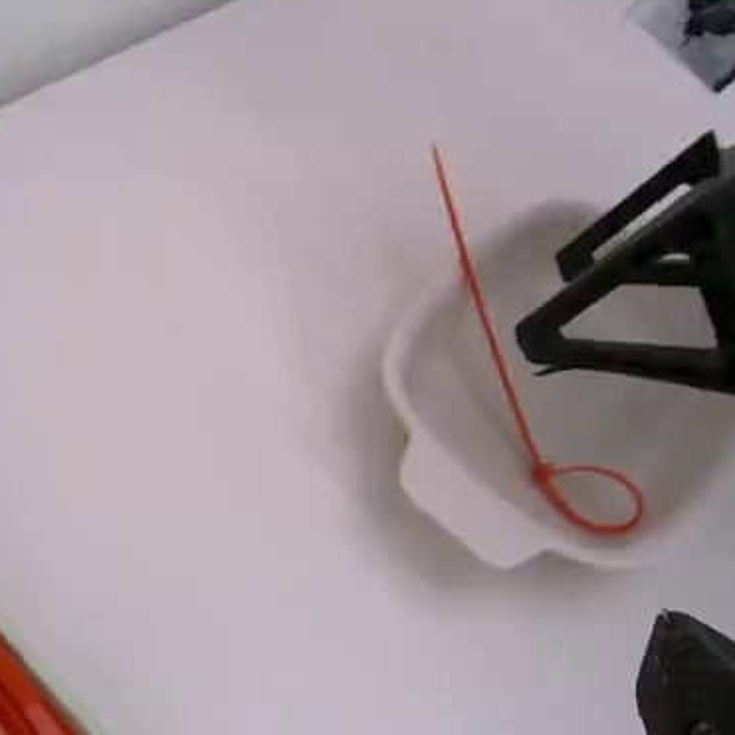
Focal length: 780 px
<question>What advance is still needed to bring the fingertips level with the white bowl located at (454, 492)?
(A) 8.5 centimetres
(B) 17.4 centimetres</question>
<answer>B</answer>
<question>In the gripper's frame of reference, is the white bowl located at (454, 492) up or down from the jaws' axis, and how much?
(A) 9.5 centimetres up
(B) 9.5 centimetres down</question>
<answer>B</answer>
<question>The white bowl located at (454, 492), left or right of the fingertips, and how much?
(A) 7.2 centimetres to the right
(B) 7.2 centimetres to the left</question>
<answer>A</answer>
